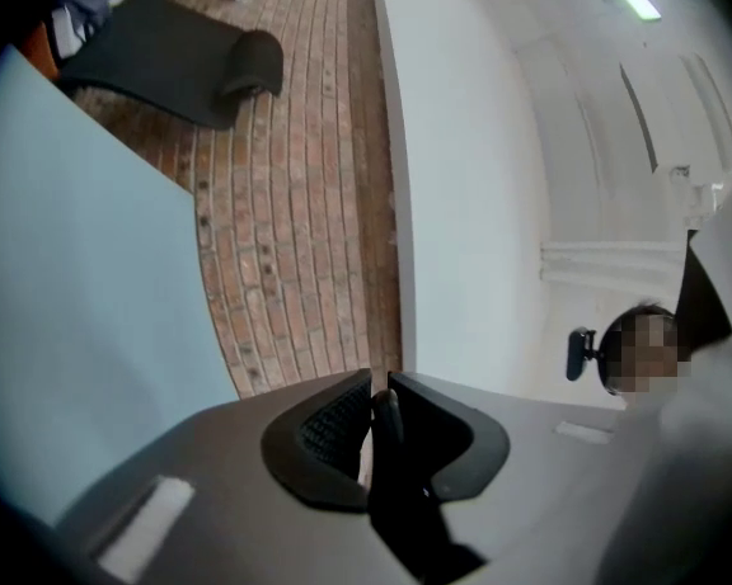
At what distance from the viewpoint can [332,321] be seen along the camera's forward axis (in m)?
0.716

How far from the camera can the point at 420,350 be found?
0.732 meters

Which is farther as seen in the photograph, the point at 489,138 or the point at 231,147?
the point at 489,138

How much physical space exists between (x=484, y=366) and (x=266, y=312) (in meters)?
1.175

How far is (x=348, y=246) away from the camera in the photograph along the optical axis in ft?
2.257

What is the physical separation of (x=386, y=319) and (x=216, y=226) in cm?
71.2

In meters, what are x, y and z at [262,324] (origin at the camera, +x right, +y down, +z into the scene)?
(-0.349, 0.110, 0.610)

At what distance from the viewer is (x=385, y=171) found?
686 mm

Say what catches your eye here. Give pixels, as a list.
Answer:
- calculator (386, 430)

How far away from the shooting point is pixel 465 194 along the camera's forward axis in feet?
2.297

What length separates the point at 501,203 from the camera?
32.88 inches

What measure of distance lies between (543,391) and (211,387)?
2.709 m

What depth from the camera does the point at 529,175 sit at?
38.22 inches

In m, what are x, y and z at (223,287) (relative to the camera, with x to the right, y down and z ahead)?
(-0.451, -0.010, 0.535)

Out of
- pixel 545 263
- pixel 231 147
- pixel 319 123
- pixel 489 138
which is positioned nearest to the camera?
pixel 231 147

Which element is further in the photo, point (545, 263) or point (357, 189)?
point (545, 263)

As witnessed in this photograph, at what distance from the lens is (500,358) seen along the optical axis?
108.9 cm

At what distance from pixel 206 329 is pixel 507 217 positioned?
1.450 meters
